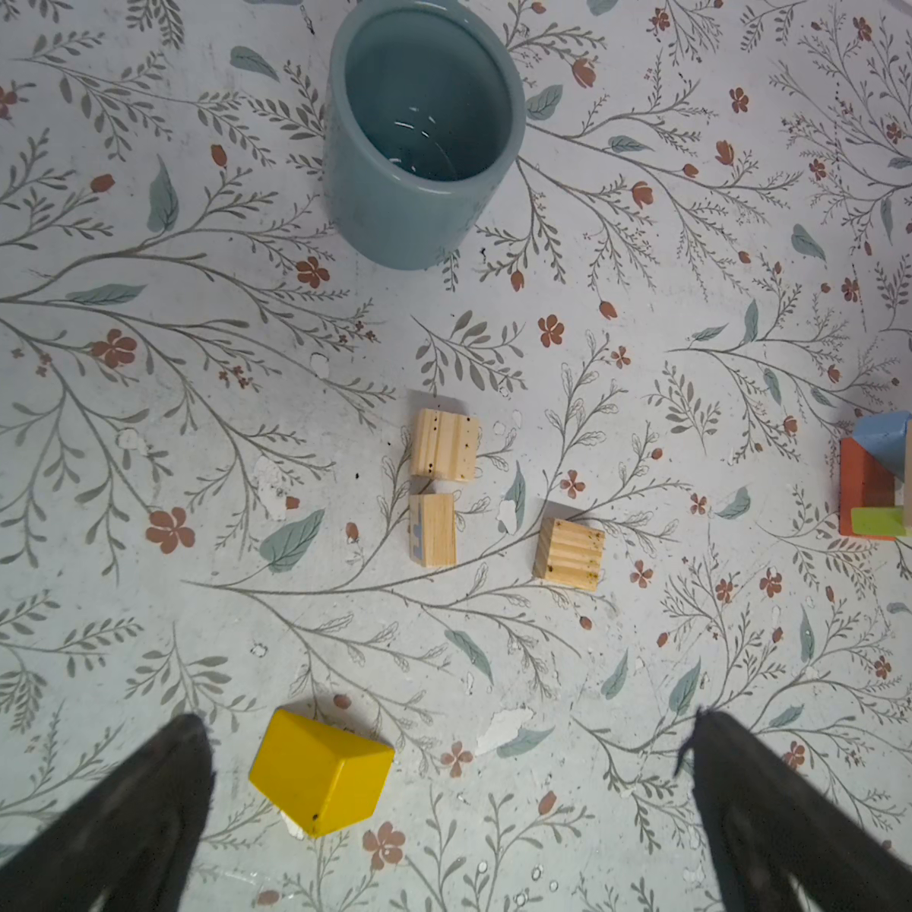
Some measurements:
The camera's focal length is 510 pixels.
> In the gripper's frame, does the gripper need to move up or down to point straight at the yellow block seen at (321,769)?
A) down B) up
A
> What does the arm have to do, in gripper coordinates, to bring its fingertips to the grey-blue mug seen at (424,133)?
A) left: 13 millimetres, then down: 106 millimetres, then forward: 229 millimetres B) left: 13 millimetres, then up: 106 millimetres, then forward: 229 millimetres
B
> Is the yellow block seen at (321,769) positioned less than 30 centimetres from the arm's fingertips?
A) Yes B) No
A
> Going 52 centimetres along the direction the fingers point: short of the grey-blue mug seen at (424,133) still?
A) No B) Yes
A
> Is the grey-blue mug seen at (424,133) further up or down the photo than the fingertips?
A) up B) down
A
